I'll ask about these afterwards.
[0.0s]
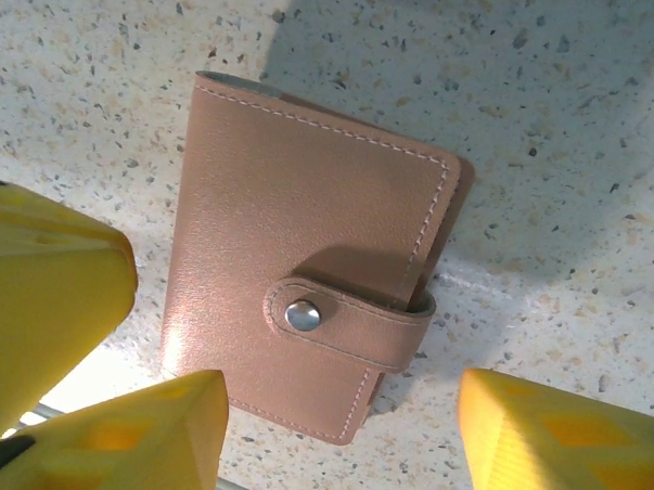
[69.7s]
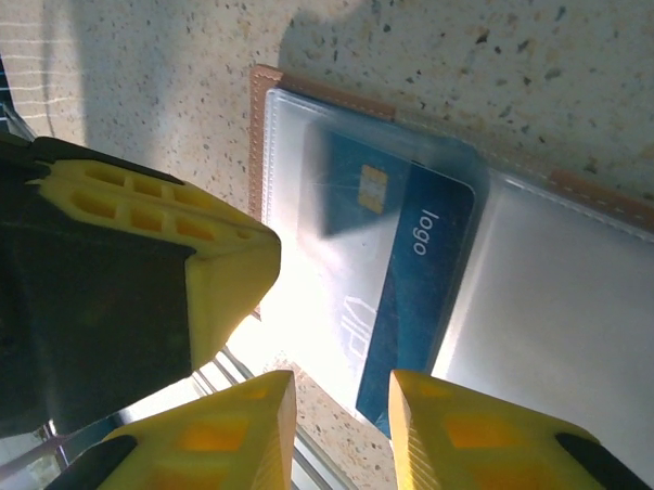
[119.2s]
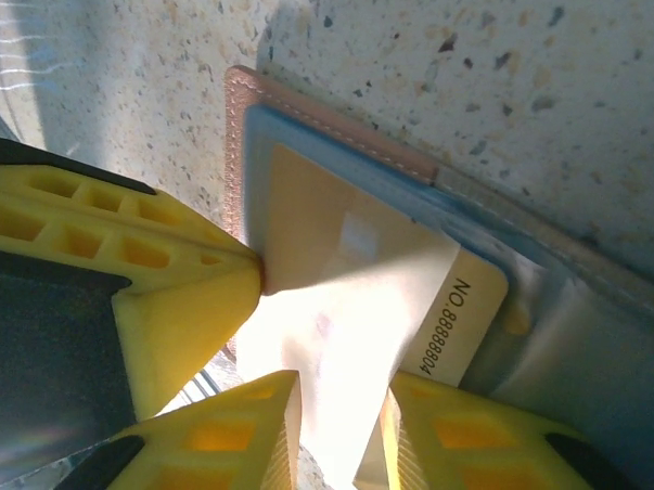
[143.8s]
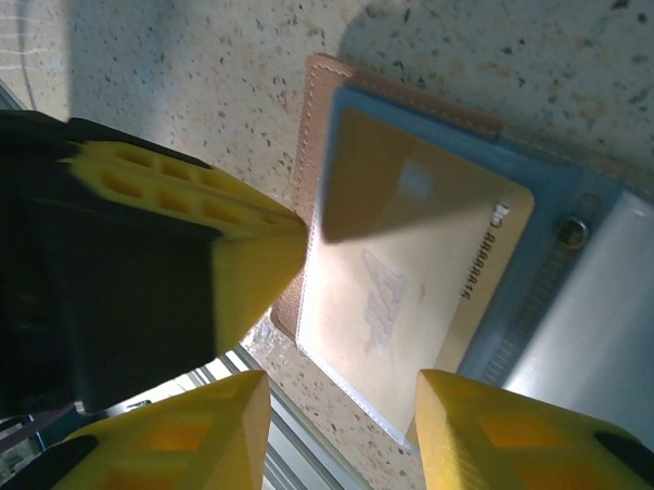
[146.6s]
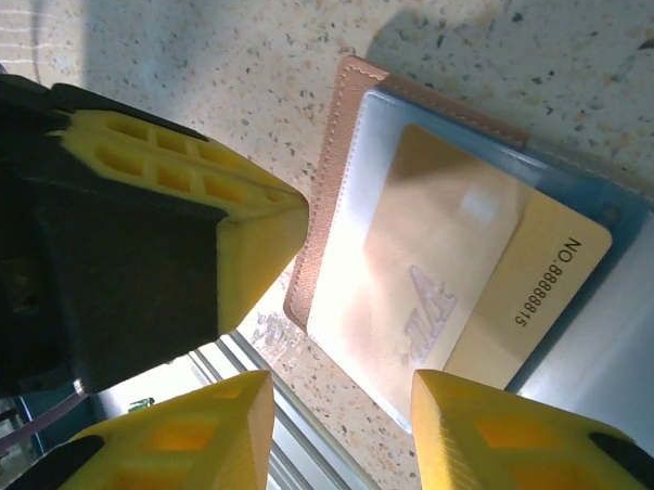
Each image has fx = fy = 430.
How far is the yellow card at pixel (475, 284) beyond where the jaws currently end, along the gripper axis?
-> 20 millimetres
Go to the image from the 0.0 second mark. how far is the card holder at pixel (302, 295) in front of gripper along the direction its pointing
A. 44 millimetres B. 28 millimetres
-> B
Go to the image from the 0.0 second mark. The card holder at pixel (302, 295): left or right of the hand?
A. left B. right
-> A
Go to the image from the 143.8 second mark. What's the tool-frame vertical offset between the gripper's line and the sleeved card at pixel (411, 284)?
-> up 13 millimetres
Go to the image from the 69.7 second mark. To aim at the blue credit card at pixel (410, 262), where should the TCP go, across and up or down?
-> right 18 millimetres / up 17 millimetres
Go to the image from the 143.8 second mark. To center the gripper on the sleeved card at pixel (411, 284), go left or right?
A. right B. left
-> A
